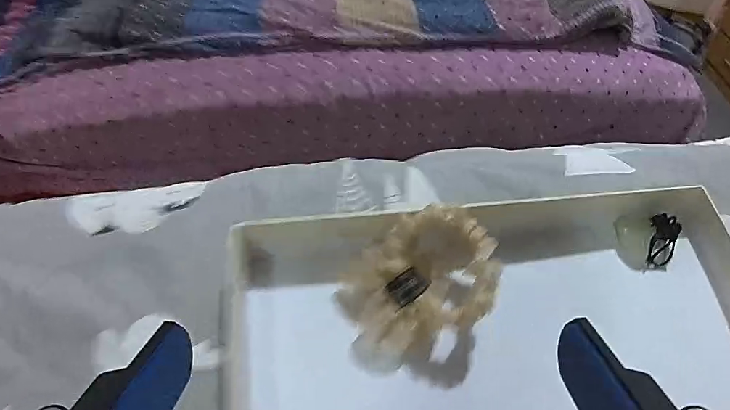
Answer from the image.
- If the robot shifts sideways to the camera's left, does it go toward or away from the grey cloud-print cloth at (11, 306)? Format: JSON
- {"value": "toward"}
- Taking min over x of the image's centre point and the grey cloud-print cloth at (11, 306), which would be picked, the object or the centre? Format: JSON
- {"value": "the object"}
